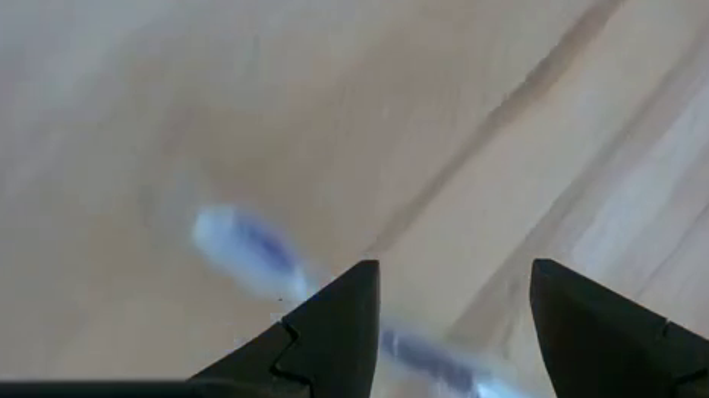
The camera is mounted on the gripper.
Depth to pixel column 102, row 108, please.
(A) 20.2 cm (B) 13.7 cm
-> B
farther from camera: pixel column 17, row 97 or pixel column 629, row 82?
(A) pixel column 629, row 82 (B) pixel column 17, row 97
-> A
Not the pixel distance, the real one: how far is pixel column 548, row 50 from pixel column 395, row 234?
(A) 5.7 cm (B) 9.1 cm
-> B
